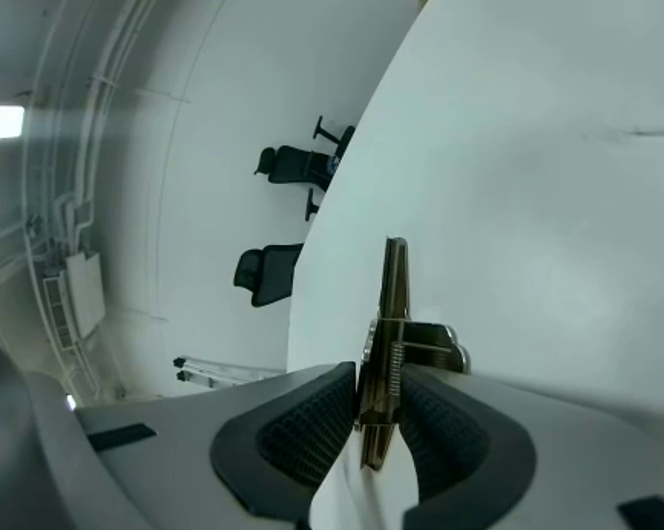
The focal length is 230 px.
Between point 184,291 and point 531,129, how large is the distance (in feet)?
10.320

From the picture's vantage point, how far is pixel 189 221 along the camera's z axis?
2.308m

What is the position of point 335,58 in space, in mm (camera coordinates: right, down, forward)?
(-52, -2099, 1883)

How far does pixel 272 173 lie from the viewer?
2.075 metres

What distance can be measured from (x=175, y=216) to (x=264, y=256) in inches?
51.81

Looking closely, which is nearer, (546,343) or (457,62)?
(546,343)

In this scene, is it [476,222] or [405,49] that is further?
[405,49]

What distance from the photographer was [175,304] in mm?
2632

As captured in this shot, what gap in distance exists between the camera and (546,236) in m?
0.079

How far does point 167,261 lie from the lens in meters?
2.424

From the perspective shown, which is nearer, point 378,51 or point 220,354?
point 378,51

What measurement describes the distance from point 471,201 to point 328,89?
2.575 m

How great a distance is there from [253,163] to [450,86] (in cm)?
239.9

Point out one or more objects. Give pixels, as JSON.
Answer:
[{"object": "metal clip", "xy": [382, 325]}]

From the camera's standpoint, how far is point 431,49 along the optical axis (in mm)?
193

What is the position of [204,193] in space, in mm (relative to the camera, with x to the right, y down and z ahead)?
(-1322, -703, 2233)

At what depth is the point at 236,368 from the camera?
10.313 feet

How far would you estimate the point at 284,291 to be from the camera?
5.050 feet
